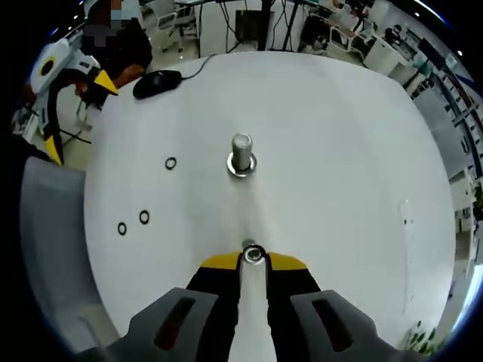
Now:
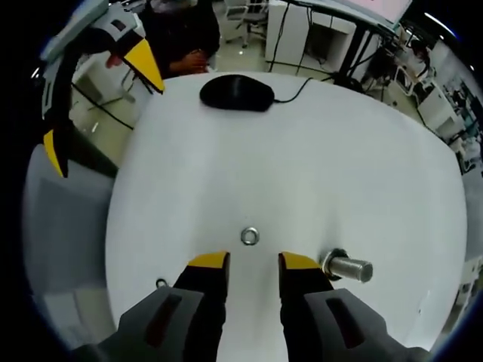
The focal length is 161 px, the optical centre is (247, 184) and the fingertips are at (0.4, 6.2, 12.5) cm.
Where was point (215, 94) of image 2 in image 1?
[142, 88]
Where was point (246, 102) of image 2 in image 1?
[163, 86]
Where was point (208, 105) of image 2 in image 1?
[140, 98]
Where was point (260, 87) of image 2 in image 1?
[171, 73]
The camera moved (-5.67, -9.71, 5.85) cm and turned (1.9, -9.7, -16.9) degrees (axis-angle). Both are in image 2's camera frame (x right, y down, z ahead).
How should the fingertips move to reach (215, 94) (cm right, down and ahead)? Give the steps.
Match in image 1: (142, 88)
Lens distortion: too large to triangulate
Depth by eye ≈ 19.0 cm
Right of the camera ≈ -4.3 cm
Down from the camera ≈ -12.1 cm
From the fingertips = (right, down, depth) - fingertips = (-4.3, -12.1, 19.0) - (0.4, 6.2, 12.5) = (-4.7, -18.3, 6.5) cm
Between the fingers? no
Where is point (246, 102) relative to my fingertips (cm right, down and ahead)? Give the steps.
Match in image 1: (163, 86)
Lens distortion: too large to triangulate
Depth by eye ≈ 19.3 cm
Right of the camera ≈ -0.1 cm
Down from the camera ≈ -10.8 cm
From the fingertips = (right, down, depth) - fingertips = (-0.1, -10.8, 19.3) - (0.4, 6.2, 12.5) = (-0.5, -17.0, 6.8) cm
Between the fingers? no
